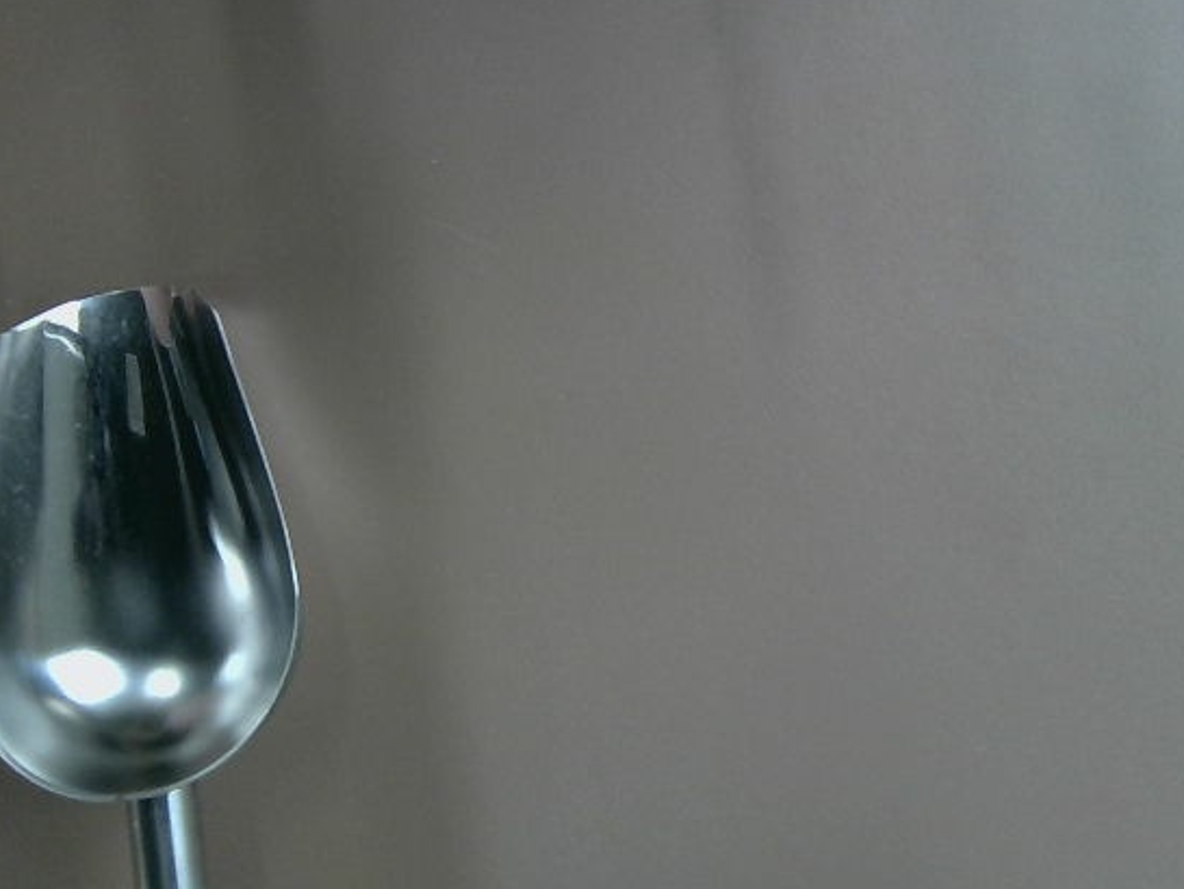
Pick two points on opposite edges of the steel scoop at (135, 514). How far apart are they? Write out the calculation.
Physical size ≈ 14.8 cm
Edges: (113, 798), (153, 290)
Apparent size = √((153 − 113)² + (798 − 290)²) = 510 px
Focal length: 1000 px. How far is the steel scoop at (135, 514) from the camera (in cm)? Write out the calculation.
Depth = focal length × physical size ÷ apparent size = 1000 × 14.8 ÷ 510 = 29.0 cm
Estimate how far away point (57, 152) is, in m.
0.316
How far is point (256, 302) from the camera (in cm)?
32.0
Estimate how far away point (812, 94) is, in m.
0.324
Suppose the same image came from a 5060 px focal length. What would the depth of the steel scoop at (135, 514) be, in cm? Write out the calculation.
Depth = focal length × physical size ÷ apparent size = 5060 × 14.8 ÷ 510 = 146.8 cm
